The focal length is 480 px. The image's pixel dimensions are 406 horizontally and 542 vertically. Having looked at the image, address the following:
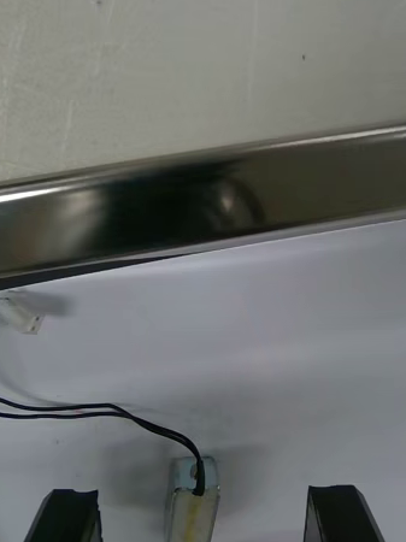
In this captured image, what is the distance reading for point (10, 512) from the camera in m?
0.12

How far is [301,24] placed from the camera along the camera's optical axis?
3.30 inches

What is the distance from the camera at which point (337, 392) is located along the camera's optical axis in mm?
112

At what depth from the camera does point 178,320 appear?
0.10 metres

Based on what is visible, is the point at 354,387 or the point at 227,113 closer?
the point at 227,113

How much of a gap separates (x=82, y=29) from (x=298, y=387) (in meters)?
0.09

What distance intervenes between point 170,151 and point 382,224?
0.05 meters

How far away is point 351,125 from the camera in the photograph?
91 mm

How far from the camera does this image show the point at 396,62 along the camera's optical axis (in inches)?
3.44

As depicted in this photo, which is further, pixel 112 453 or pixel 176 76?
pixel 112 453

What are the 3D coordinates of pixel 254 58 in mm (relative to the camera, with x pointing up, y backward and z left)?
(38, -85, -9)

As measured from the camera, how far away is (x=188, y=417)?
0.362ft

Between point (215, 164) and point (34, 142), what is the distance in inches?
1.64

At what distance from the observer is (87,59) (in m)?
0.08

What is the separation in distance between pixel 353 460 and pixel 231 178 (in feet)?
0.30

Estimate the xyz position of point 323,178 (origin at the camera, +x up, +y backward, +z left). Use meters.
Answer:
(0.013, -0.065, -0.017)

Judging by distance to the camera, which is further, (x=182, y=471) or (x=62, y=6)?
(x=182, y=471)

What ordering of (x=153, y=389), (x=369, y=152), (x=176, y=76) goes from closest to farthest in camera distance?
(x=369, y=152), (x=176, y=76), (x=153, y=389)

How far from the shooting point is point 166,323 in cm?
10.1

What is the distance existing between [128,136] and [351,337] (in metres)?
0.07

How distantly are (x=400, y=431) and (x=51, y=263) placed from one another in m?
0.10

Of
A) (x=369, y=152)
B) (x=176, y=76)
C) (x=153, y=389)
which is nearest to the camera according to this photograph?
(x=369, y=152)

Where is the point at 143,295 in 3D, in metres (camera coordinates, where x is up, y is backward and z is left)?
(-0.005, -0.098, 0.012)
